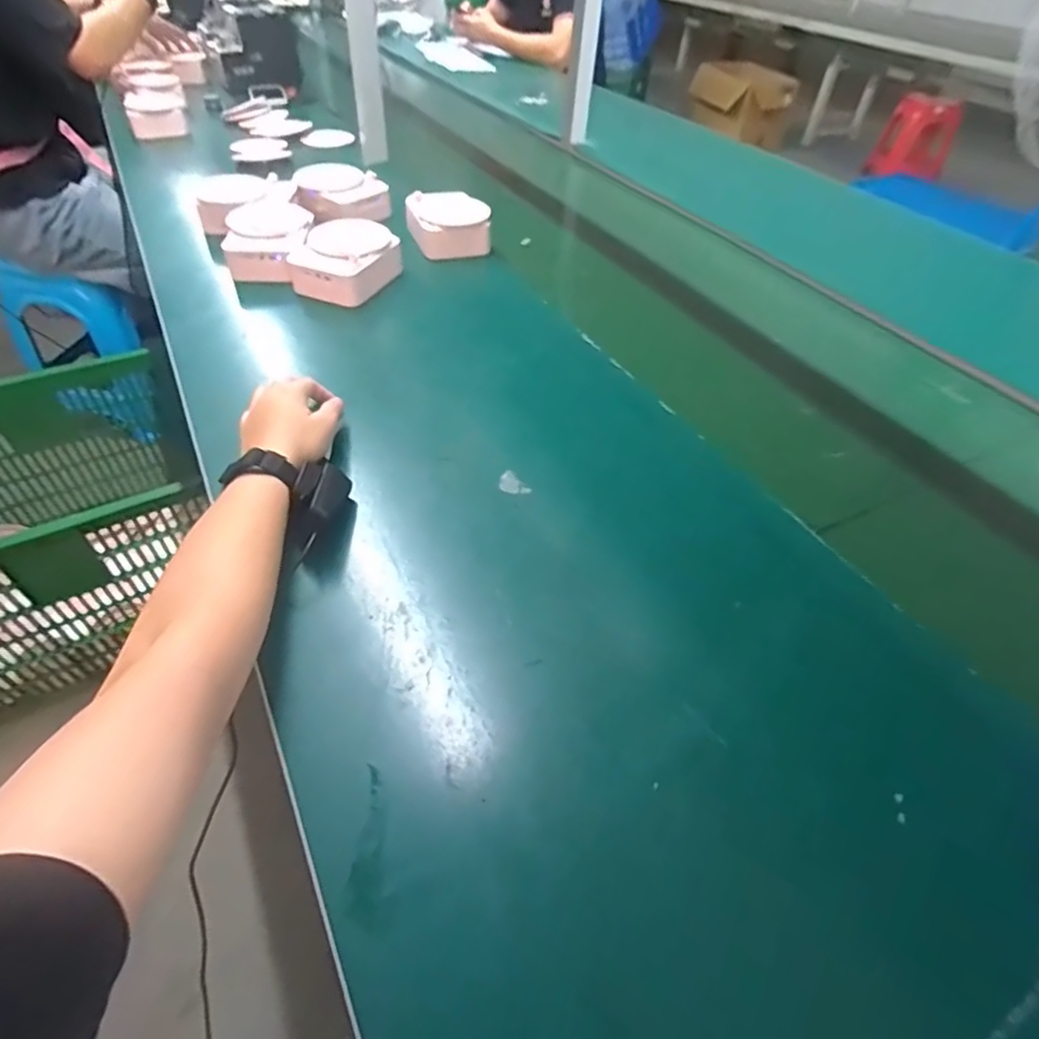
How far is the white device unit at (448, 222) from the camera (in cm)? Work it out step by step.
Opposite edges: (406, 225), (490, 225)
Physical span: about 12.0 cm
Span in the image = 490 - 406 = 84 px
Focal length: about 590 px
Depth = focal length * physical span / span in the image = 590 * 12.0 / 84 = 84.3 cm
